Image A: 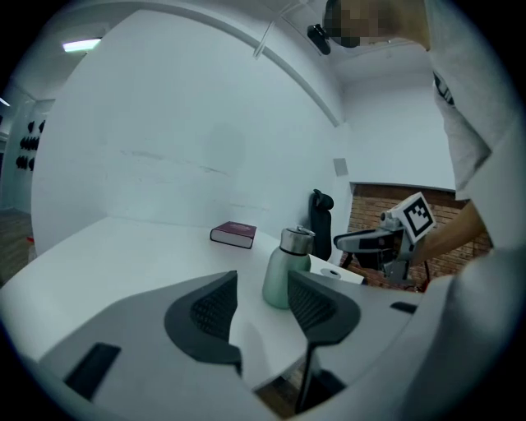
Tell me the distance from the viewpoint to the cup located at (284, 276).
0.176 meters
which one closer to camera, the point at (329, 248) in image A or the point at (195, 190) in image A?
the point at (195, 190) in image A
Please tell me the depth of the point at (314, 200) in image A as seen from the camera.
1.088 meters
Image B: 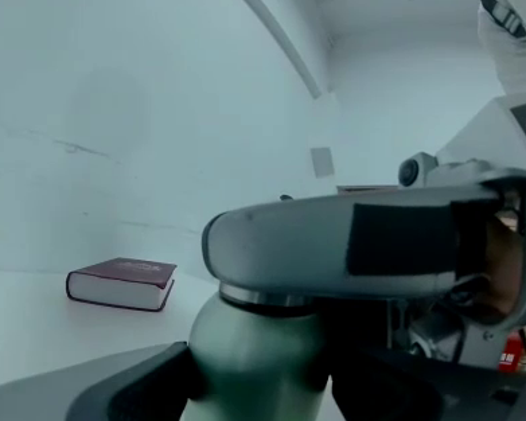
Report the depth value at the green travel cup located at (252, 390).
0.067 meters
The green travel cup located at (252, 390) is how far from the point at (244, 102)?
0.980 meters
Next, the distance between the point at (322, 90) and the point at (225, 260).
1.919 meters
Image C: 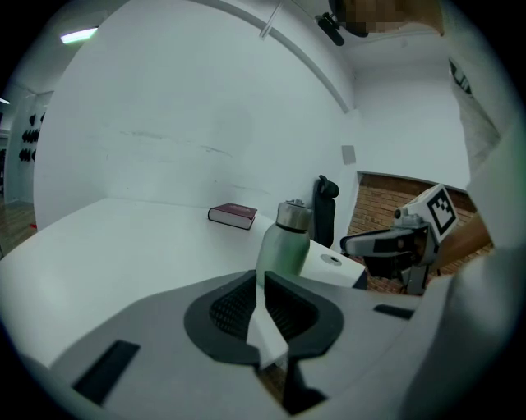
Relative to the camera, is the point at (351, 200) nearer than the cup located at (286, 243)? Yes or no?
no
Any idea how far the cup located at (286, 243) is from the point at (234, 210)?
0.366 meters
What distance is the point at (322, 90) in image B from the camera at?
1.598 meters
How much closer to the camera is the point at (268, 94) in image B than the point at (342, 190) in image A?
0.320 meters
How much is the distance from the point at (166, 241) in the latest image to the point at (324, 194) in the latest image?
1.088 meters
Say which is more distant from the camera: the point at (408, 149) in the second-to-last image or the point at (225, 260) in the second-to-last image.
the point at (408, 149) in the second-to-last image
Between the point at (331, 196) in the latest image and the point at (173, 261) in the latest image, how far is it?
1.223 meters
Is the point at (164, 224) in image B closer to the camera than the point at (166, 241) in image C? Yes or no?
no
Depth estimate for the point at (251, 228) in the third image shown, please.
0.466 meters
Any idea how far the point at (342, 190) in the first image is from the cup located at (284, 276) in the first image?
1.542 meters
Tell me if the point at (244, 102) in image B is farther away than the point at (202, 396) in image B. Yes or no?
yes
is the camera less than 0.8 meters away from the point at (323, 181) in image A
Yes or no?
no
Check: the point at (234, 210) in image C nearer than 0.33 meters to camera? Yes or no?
no
